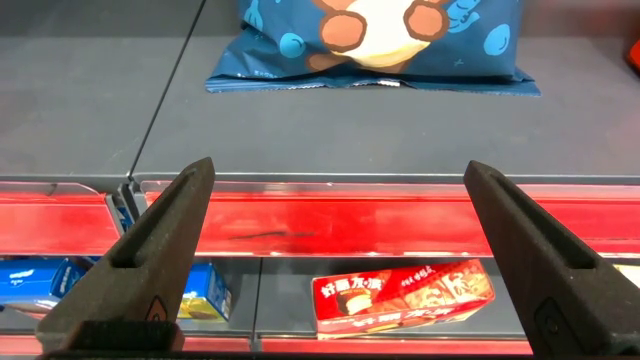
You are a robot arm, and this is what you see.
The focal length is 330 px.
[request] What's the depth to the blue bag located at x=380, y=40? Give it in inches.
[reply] It's 7.0 in away.
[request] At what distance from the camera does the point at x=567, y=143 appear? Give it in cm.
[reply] Roughly 18.8 cm from the viewpoint.
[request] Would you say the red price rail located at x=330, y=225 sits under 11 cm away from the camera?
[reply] No.
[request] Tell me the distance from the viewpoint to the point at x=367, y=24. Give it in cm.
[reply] The point at x=367, y=24 sits about 17.3 cm away.
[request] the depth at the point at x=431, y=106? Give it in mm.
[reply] Roughly 205 mm.
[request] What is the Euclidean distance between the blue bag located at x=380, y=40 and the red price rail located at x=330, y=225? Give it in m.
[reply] Close to 0.105 m.
